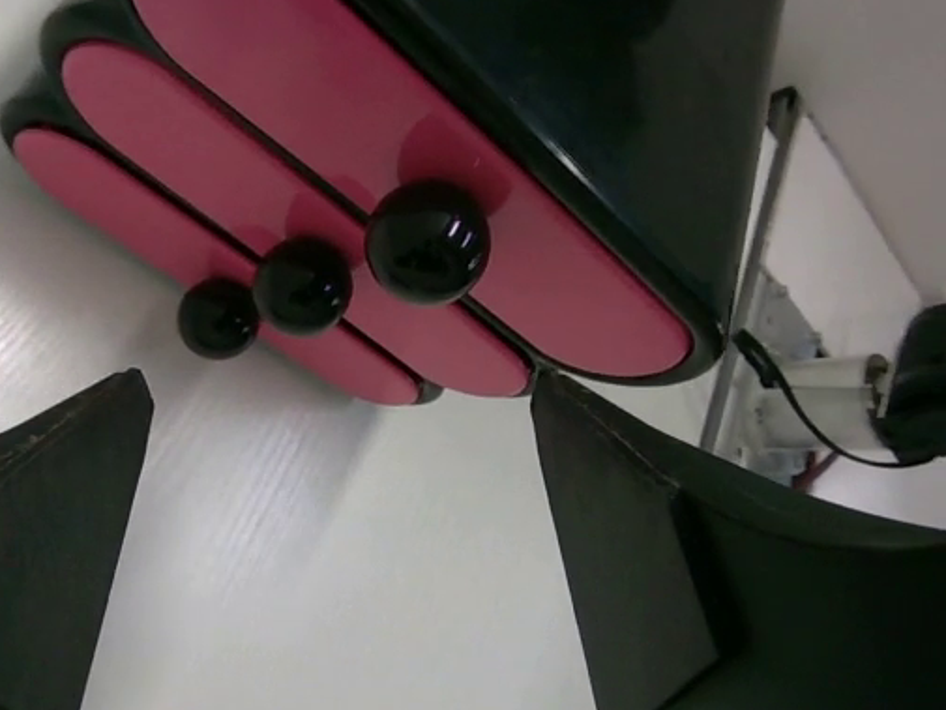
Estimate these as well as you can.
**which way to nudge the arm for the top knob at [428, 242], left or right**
right

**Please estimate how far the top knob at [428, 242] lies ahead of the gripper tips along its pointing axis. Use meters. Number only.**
0.04

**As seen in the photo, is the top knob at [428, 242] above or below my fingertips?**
above

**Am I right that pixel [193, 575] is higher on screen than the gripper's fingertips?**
no

